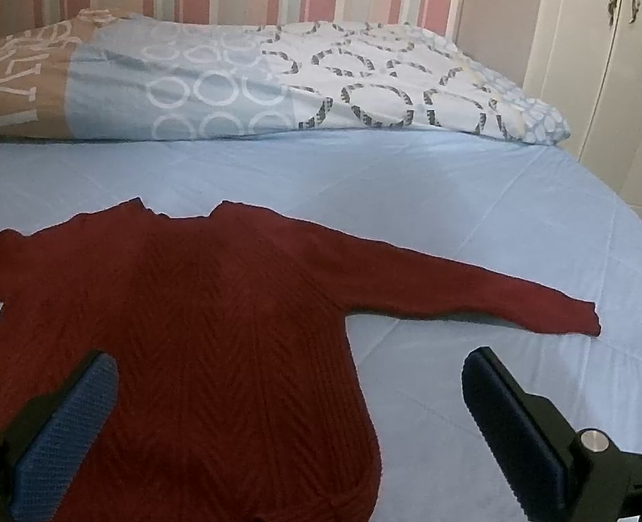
Prompt: Can you tell how far the spot at pixel [56, 30] is from the camera in cm?
Response: 110.1 centimetres

Prompt: What's the depth of the spot at pixel [374, 194] in this frame in cm?
Response: 72.1 centimetres

Prompt: For this image, determine the depth of the spot at pixel [300, 459]. (Unit: cm)
Response: 33.6 centimetres

